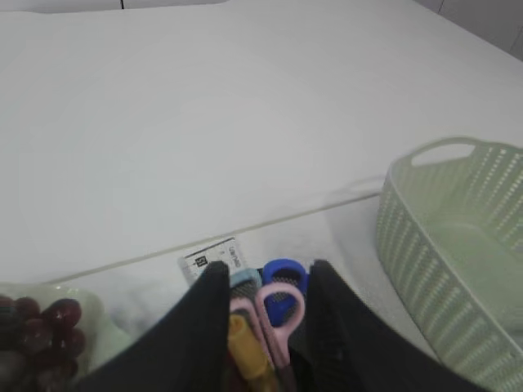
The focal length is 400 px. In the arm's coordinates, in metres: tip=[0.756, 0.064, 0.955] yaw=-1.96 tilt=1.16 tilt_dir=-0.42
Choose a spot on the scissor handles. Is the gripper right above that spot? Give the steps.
Scissor handles: at (283, 304)
Spot straight below the gripper: below the image
Error right in the image ≈ 0.018 m
Error up in the image ≈ 0.051 m
Image right, in the arm's axes = (cos(yaw), sin(yaw)) = (cos(-1.96), sin(-1.96)) = (-0.379, -0.925)
Image up, in the arm's axes = (-sin(yaw), cos(yaw)) = (0.925, -0.379)
Move = error right · image right + error up · image up = 0.018 · (-0.379, -0.925) + 0.051 · (0.925, -0.379) = (0.040, -0.036) m
Target = tip + move = (0.756, 0.064) + (0.040, -0.036) = (0.796, 0.028) m
Length of the move = √(0.040² + (-0.036)²) = 0.054 m
Lined up (within 0.02 m)? 0.054 ≥ 0.02, so no
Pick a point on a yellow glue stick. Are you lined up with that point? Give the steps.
Yellow glue stick: at (245, 351)
Spot straight below the gripper: below the image
Error right in the image ≈ -0.002 m
Error up in the image ≈ 0.016 m
Image right, in the arm's axes = (cos(yaw), sin(yaw)) = (cos(-1.96), sin(-1.96)) = (-0.379, -0.925)
Image up, in the arm's axes = (-sin(yaw), cos(yaw)) = (0.925, -0.379)
Move = error right · image right + error up · image up = -0.002 · (-0.379, -0.925) + 0.016 · (0.925, -0.379) = (0.016, -0.004) m
Target = tip + move = (0.756, 0.064) + (0.016, -0.004) = (0.772, 0.060) m
Length of the move = √(0.016² + (-0.004)²) = 0.016 m
Lined up (within 0.02 m)? 0.016 < 0.02, so yes
